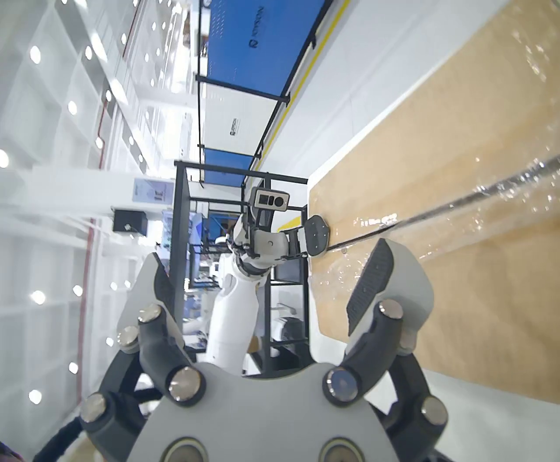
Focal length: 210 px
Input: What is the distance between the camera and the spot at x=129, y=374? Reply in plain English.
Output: It's about 7.2 centimeters away.
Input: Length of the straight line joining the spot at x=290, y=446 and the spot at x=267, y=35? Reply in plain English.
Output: It's about 257.2 centimeters.
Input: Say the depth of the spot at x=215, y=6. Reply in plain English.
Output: Depth: 159.6 centimeters.
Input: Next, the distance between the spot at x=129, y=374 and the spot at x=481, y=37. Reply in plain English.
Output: roughly 27.3 centimeters
